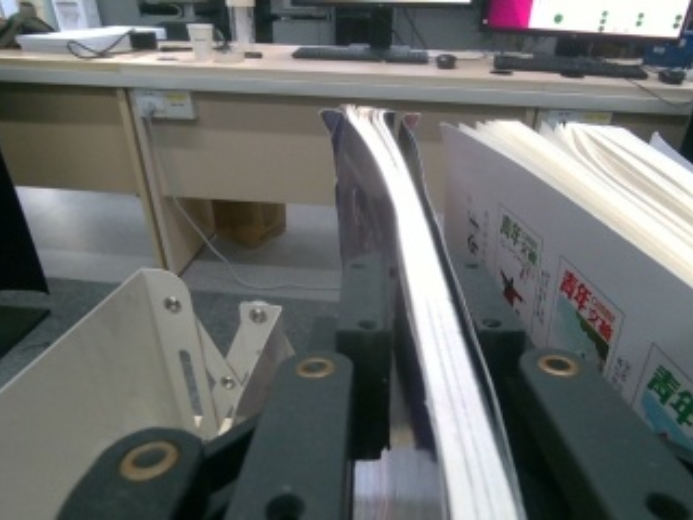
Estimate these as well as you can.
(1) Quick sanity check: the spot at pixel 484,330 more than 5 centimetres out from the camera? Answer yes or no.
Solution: yes
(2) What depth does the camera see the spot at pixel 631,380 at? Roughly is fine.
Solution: around 9 centimetres
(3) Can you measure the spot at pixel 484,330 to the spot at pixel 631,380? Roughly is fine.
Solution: around 4 centimetres
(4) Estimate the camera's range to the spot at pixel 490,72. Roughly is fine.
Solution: around 135 centimetres
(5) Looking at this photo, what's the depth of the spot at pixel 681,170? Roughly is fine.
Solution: around 12 centimetres
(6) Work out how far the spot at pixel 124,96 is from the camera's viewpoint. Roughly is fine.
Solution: around 140 centimetres
